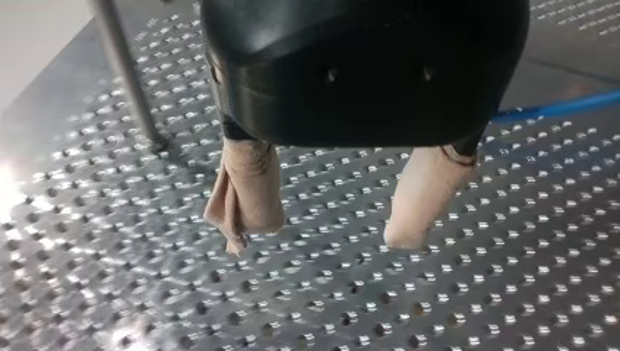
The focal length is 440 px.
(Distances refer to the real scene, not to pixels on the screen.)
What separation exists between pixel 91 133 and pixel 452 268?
0.262m

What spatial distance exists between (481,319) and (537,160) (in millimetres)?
140

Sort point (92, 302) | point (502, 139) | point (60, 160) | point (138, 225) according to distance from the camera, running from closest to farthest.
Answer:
point (92, 302), point (138, 225), point (60, 160), point (502, 139)

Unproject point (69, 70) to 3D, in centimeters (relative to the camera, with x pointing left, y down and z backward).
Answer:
(19.1, -9.2, -34.7)

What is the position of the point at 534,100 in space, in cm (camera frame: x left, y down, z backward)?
(-18.2, -7.4, -37.0)

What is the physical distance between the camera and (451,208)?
30.4 cm

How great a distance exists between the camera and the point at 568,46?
1.358 feet

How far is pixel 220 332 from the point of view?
247mm

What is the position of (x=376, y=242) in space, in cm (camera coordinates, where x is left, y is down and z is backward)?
(-3.9, 3.4, -28.5)

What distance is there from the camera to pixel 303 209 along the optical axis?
0.294 m

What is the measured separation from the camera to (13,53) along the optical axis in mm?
358

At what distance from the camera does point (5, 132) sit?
310 millimetres

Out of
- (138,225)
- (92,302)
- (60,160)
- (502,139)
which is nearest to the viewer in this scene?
(92,302)

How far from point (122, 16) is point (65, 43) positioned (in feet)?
0.171

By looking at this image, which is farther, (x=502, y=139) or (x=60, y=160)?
(x=502, y=139)

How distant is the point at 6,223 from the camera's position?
0.273 metres

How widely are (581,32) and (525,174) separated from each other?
0.201 meters

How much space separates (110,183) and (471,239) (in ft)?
0.789

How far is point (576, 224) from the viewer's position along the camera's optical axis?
0.998ft

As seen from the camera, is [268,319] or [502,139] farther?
[502,139]

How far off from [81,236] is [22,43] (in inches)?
7.96

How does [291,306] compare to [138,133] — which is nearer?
[291,306]

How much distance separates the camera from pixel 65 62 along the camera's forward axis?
1.155ft
